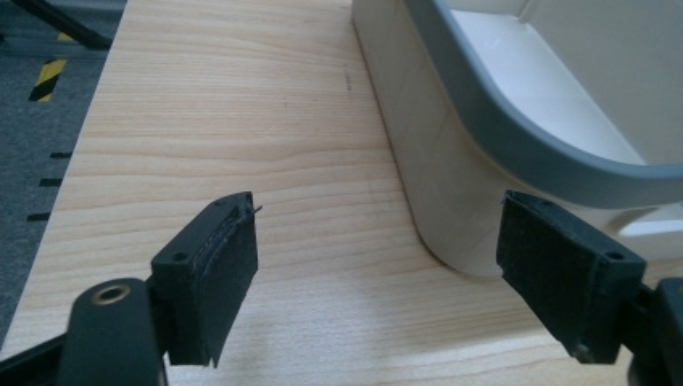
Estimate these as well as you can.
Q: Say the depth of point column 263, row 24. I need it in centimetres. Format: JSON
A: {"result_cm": 26.2}
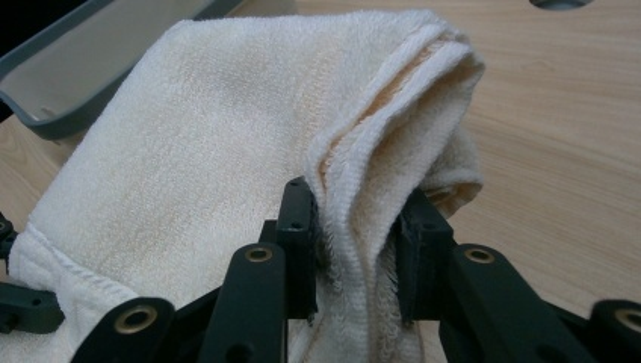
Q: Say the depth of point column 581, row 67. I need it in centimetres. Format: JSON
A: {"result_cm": 23.0}
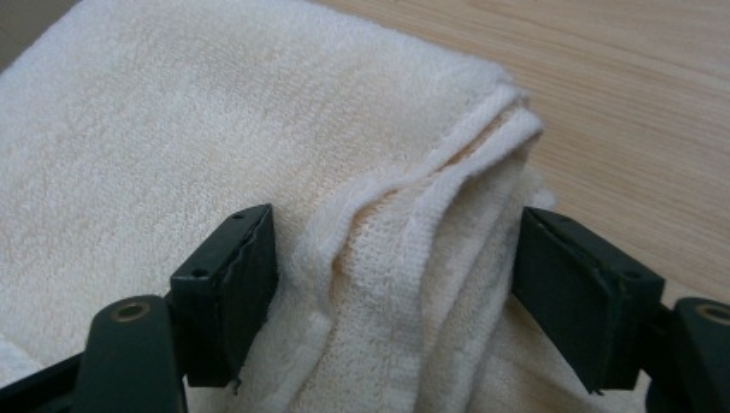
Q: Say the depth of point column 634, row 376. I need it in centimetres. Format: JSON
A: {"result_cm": 6.4}
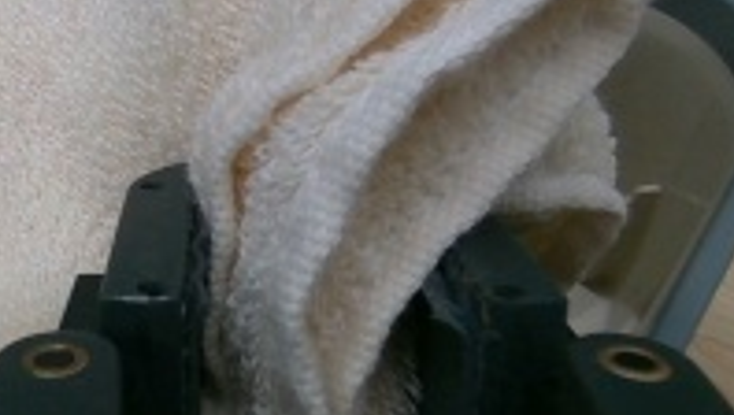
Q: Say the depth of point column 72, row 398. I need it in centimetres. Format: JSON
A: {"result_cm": 6.0}
